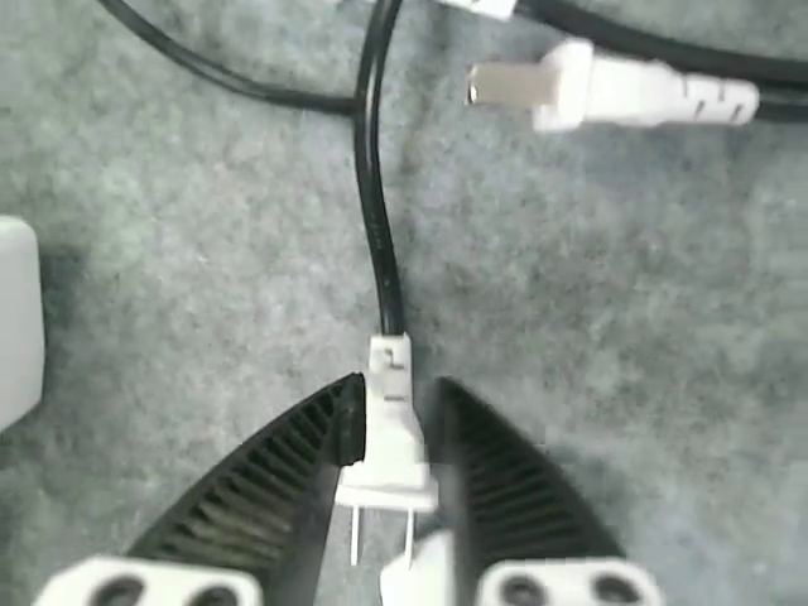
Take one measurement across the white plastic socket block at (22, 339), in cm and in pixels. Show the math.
True span ≈ 5.1 cm
Opposite edges: (22, 221), (22, 415)
Span in the image = 415 - 221 = 194 px
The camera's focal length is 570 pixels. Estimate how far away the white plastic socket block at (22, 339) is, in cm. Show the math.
Distance from the camera = focal length · true span / span in the image = 570 · 5.1 / 194 = 15.0 cm
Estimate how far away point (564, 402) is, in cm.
14.3
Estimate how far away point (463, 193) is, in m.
0.14
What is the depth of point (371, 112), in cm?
13.0
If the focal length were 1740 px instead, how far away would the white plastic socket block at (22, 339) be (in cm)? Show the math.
Distance from the camera = focal length · true span / span in the image = 1740 · 5.1 / 194 = 45.7 cm
